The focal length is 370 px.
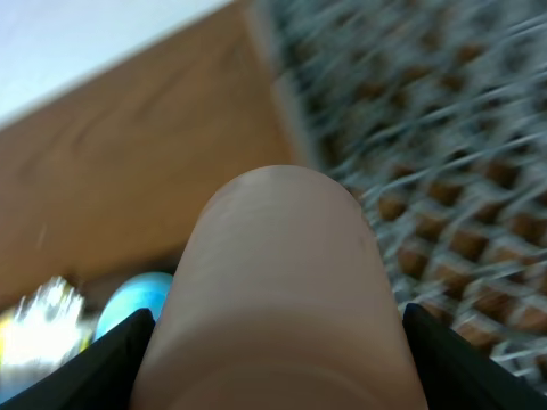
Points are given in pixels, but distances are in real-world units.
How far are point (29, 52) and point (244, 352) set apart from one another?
564mm

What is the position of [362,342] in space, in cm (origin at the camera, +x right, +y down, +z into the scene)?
(1.7, 2.6, 6.9)

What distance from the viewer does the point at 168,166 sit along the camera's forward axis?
0.46 m

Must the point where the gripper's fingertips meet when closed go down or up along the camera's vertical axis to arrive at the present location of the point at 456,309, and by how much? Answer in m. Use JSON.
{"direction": "down", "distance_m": 0.059}

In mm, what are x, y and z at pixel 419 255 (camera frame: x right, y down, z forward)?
(139, 48, 354)

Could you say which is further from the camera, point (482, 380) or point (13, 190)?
point (13, 190)

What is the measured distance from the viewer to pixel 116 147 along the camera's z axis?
49.3 cm

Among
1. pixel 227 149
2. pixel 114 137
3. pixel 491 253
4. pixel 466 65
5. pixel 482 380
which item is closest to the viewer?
pixel 482 380

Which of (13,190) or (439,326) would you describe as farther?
(13,190)

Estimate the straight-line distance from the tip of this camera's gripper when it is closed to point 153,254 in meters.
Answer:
0.37

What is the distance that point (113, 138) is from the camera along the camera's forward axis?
0.50m

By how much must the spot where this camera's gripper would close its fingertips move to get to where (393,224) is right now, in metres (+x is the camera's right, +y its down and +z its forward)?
(0.120, -0.015, 0.272)

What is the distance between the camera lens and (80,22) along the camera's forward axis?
45.9 cm

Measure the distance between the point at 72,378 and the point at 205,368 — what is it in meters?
0.02

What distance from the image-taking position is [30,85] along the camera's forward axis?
0.52 m

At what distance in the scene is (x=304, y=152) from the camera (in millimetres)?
408

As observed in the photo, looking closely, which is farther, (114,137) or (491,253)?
(114,137)

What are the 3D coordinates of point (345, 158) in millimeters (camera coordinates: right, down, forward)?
(77, -49, 394)

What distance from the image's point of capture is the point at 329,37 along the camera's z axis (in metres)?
0.43

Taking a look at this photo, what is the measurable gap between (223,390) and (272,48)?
0.44 meters

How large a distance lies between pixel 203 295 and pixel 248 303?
0.037 feet

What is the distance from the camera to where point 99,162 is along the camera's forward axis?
0.49m

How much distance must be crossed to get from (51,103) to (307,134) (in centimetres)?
40.1

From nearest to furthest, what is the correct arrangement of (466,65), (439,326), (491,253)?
(439,326) < (491,253) < (466,65)

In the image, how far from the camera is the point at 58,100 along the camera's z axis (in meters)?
0.54

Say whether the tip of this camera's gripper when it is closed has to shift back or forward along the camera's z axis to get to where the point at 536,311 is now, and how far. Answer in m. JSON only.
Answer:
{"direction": "forward", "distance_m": 0.223}

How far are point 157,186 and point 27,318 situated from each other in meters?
0.21
